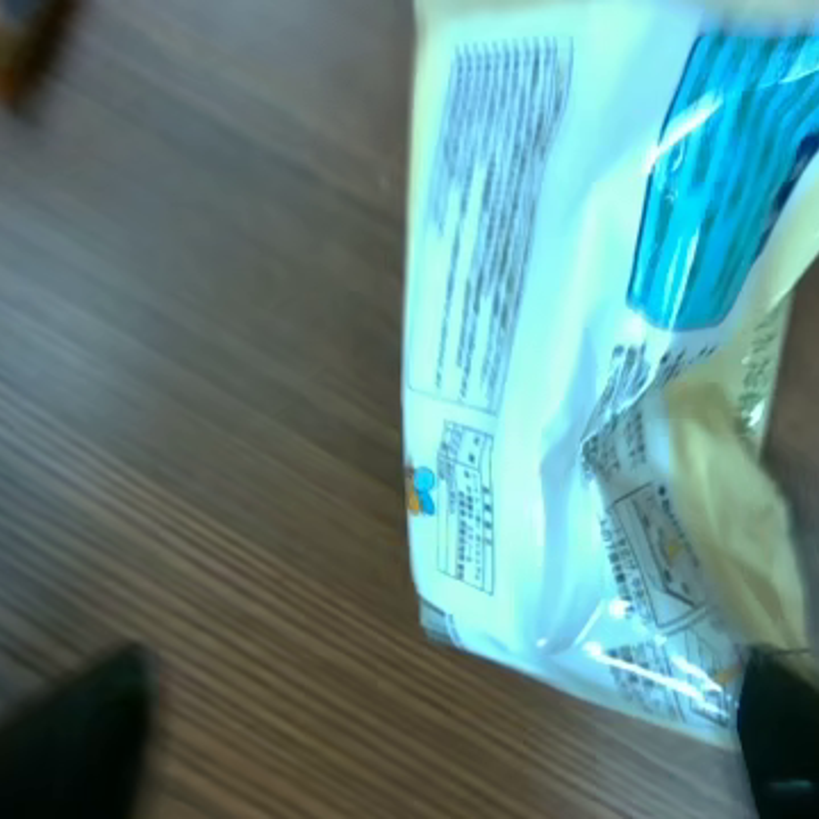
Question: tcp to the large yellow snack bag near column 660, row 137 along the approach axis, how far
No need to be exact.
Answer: 81 mm

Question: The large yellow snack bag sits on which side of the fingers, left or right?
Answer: right

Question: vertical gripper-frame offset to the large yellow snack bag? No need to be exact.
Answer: up 59 mm

